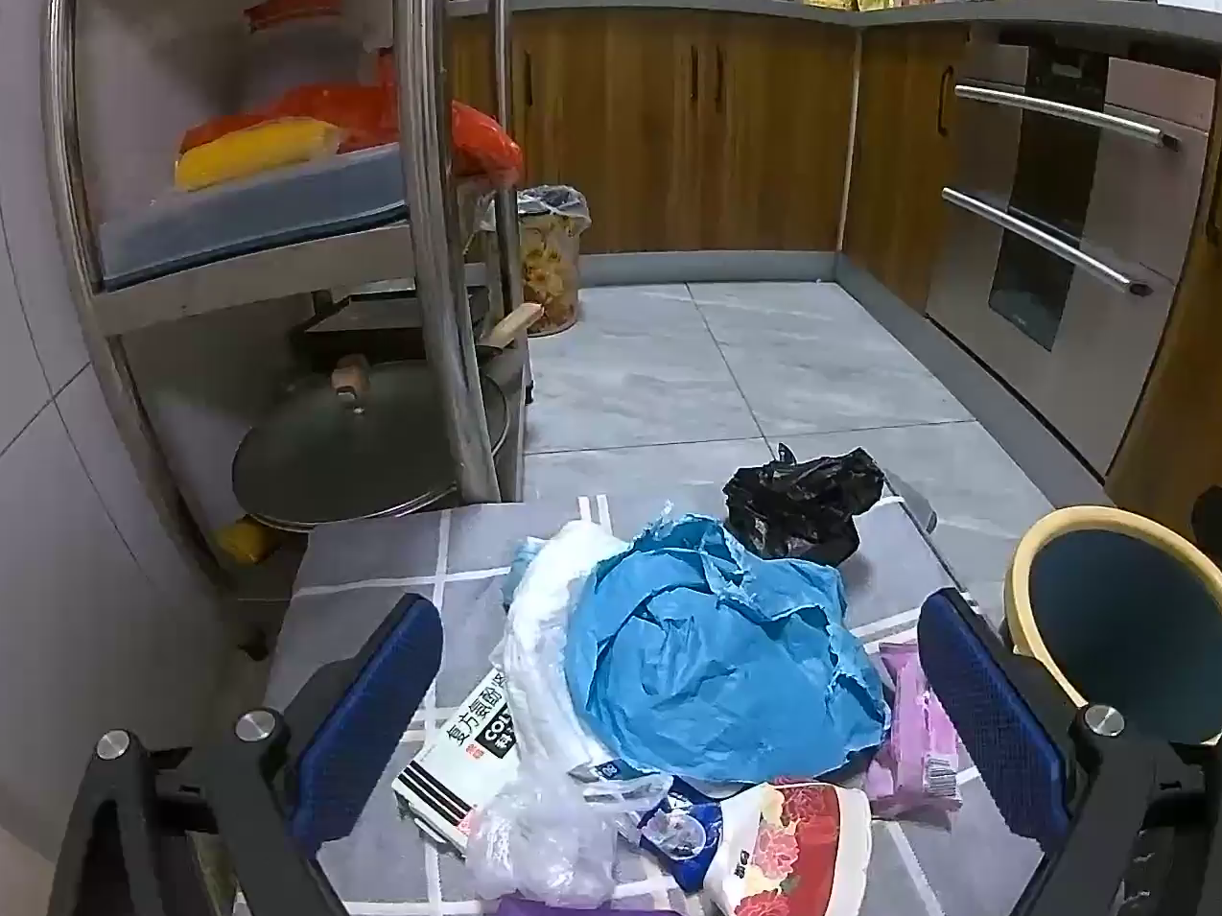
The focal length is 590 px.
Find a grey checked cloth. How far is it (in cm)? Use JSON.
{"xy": [376, 873], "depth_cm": 22.0}
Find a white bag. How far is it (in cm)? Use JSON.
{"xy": [539, 633], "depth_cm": 29.9}
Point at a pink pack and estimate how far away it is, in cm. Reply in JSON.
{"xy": [918, 734], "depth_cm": 26.5}
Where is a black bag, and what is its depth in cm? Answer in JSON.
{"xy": [803, 503], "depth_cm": 39.4}
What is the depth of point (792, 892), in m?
0.201
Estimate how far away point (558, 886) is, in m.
0.199
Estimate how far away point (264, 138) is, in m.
0.330
